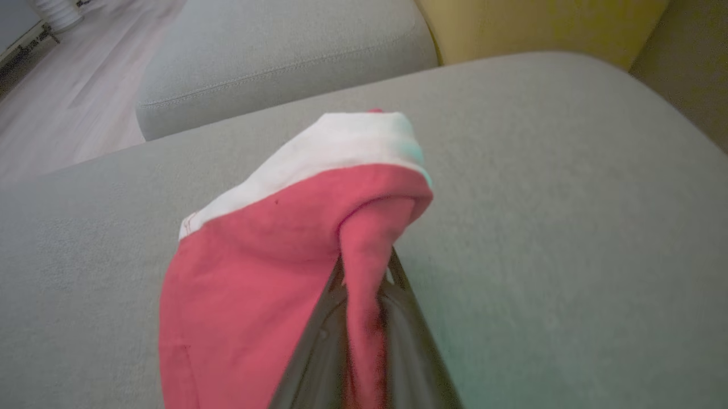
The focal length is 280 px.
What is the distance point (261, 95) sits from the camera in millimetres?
464

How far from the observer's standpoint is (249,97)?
0.464 meters

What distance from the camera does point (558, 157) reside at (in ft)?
0.708

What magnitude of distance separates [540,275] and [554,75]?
0.775 feet

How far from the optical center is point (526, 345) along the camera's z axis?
0.151 metres

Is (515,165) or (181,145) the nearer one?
(515,165)

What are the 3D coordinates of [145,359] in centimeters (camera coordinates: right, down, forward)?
(-14.1, 8.5, 17.6)

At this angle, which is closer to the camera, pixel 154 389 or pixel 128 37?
pixel 154 389

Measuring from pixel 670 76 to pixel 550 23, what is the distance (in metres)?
0.224

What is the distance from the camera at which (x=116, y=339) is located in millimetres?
186

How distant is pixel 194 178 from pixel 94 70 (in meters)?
2.049

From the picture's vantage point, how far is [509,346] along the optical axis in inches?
5.99

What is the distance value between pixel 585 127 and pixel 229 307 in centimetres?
29.6

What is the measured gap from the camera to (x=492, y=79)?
29.0 centimetres

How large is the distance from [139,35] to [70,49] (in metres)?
0.691

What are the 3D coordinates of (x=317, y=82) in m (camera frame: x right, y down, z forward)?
(-0.077, -0.239, 0.457)

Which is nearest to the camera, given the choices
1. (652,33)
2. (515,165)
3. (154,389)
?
(154,389)

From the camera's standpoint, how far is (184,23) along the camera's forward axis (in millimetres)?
557

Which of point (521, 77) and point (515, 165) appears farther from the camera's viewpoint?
point (521, 77)

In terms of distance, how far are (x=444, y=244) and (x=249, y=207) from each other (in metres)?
0.125

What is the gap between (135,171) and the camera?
29.4 cm

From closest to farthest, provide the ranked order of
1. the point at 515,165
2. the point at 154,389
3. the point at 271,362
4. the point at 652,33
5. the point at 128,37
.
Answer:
the point at 271,362 < the point at 154,389 < the point at 515,165 < the point at 652,33 < the point at 128,37

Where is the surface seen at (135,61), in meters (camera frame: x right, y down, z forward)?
(-1.241, -0.904, 1.459)
